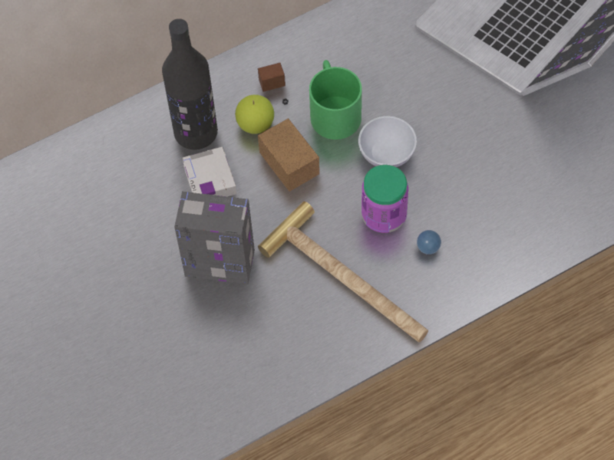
Distance of the bowl at column 387, row 141 from the lens? Round it. Reply in plain English.
Answer:
It's about 2.6 m away.
how far away is the hammer at column 337, row 269 from the camera in this shot
Round it. Reply in plain English.
Answer:
The hammer at column 337, row 269 sits about 2.5 m away.
How much distance separates the camera from the ball at column 428, row 241? Round it. Reply in plain English.
Answer:
2.5 m or so.
Compute the depth of the jar at column 384, row 198 in camera coordinates. Round it. Reply in plain English.
Answer:
It's roughly 2.5 m from the lens.
Given 1 m, is the spot at pixel column 401, row 186 nearer the camera than that? True or false?
Answer:
false
Estimate depth: the spot at pixel column 402, row 406. Round it. Reply in plain English.
Answer:
Maybe 3.4 m.
How far are the jar at column 384, row 198 and the bowl at column 387, row 141 from each other? Round it. Reply in plain English.
Answer:
Roughly 0.2 m in a straight line.
Work out how far the spot at pixel column 496, row 13 is from the camera's viewpoint. Round it. Reply in plain English.
Answer:
2.7 m or so.
